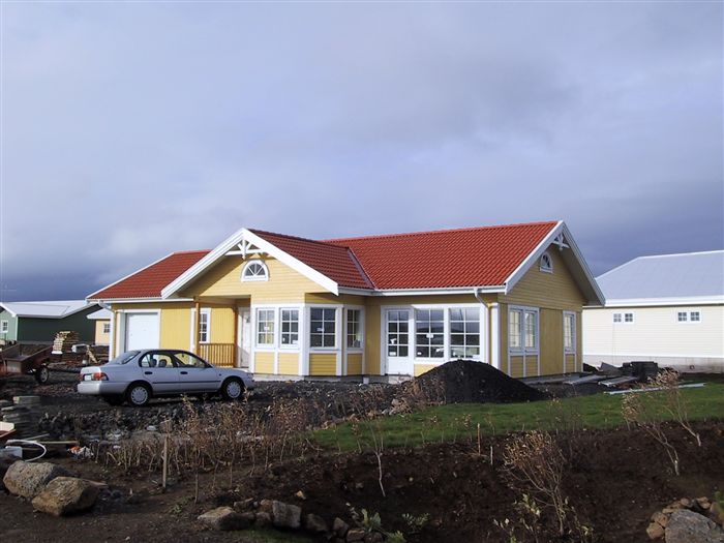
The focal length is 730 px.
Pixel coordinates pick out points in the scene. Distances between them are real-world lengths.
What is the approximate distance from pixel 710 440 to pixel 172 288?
1928cm

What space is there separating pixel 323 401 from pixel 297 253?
331 inches

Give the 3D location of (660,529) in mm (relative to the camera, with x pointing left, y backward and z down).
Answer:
(-3037, -7391, 2621)

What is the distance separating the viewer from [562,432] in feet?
32.5

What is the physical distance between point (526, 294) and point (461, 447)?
46.5ft

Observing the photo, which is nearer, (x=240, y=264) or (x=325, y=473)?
(x=325, y=473)

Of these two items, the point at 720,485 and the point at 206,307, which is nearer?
the point at 720,485

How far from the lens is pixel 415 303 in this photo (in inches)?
898

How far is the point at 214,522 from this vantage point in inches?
263

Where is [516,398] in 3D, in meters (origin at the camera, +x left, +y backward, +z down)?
(-3.41, -16.02, 2.81)

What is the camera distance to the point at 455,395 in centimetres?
1553

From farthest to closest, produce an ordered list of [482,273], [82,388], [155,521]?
[482,273]
[82,388]
[155,521]

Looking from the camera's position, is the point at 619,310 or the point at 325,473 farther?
the point at 619,310

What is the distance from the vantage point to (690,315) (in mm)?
34188

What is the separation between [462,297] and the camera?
864 inches

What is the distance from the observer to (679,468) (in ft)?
28.2

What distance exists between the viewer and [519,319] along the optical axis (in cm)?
2281

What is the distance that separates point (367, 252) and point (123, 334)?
10.9 meters

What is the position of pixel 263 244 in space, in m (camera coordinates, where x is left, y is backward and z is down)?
(3.19, -23.42, -0.87)

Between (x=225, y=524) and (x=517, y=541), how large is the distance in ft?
9.76

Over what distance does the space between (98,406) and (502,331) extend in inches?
450

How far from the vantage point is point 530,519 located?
7.77 metres

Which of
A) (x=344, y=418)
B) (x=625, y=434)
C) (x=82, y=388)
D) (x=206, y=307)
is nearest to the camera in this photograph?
(x=625, y=434)
